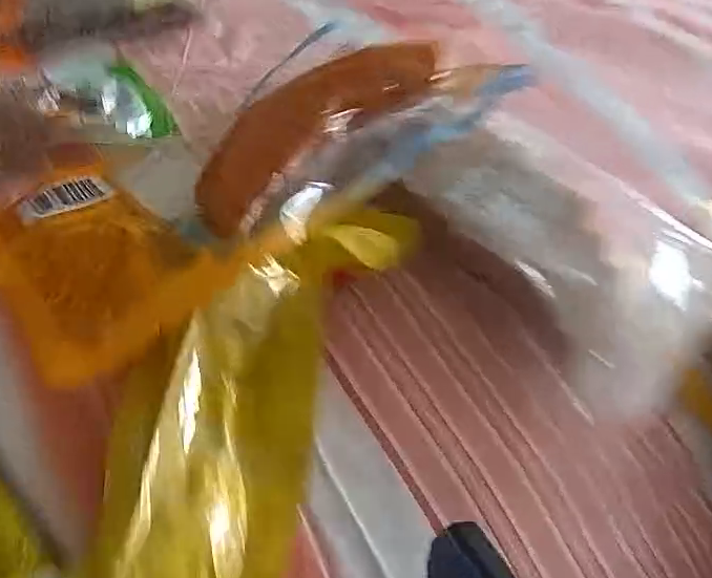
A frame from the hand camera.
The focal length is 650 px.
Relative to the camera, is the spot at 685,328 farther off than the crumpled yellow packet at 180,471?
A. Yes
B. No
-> A.
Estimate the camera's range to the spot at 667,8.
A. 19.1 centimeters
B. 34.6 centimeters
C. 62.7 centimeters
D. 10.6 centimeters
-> B.
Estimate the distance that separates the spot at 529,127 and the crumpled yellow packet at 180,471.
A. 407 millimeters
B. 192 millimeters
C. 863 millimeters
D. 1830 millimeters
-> B.
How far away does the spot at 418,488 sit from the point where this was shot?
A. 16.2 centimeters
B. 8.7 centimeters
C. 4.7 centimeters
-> A.
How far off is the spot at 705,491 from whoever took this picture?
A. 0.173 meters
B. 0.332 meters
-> A.
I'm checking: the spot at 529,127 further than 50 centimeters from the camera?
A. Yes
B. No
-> B.
